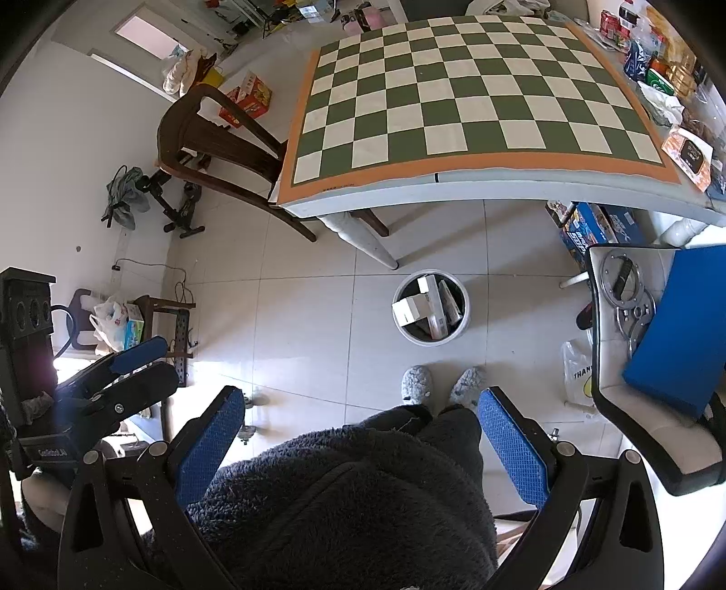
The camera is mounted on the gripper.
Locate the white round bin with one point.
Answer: (430, 313)
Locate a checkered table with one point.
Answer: (454, 91)
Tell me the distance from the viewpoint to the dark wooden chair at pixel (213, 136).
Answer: Depth: 0.770 m.
